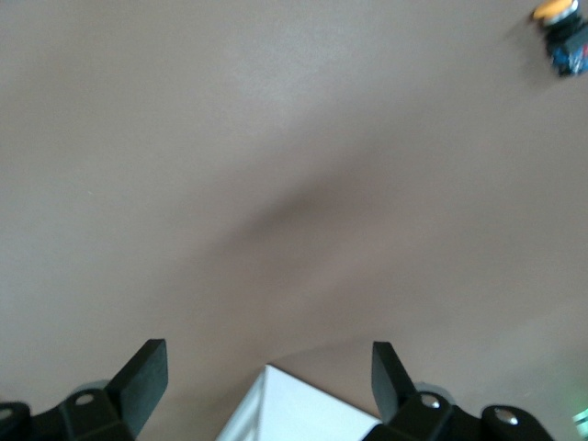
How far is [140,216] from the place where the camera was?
449 mm

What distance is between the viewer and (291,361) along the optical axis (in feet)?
1.69

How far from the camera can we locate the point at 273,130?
0.41 metres

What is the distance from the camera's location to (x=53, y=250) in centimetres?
46.4

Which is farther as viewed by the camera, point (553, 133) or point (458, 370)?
point (458, 370)

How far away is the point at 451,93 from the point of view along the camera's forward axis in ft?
1.31

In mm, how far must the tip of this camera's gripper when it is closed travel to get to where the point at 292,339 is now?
356

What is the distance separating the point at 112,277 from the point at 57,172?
0.15 m

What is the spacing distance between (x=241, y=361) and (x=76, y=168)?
339 mm

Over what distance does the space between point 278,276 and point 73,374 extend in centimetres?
35.1

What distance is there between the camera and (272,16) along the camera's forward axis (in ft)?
1.24

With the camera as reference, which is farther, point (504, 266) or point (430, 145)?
point (504, 266)

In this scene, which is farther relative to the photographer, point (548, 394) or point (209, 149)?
point (548, 394)

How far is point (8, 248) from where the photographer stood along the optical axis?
465 millimetres

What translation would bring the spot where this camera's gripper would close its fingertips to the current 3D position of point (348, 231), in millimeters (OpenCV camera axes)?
(77, -48, 289)

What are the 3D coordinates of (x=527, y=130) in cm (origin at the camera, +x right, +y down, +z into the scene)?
(27.1, -10.6, 41.2)

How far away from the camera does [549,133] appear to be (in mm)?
413

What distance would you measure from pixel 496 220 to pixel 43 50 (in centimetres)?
56.8

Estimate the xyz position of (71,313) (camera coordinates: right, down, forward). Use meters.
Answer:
(-0.316, 0.129, 0.494)

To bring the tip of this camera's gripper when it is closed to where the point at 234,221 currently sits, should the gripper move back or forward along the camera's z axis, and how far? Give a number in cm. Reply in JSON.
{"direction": "forward", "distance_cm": 28.6}

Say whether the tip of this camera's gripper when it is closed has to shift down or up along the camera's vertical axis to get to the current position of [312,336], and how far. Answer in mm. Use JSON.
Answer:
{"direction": "down", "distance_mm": 102}

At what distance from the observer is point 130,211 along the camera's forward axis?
447 mm

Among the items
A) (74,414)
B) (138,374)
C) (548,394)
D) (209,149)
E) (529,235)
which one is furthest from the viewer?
(548,394)

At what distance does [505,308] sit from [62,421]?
1.727 ft

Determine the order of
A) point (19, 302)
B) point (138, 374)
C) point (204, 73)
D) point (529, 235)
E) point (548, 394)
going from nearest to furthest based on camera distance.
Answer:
point (138, 374) < point (204, 73) < point (529, 235) < point (19, 302) < point (548, 394)

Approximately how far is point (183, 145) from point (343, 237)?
0.741 ft

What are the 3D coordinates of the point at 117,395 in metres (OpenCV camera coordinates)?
(-0.058, 0.056, 0.114)
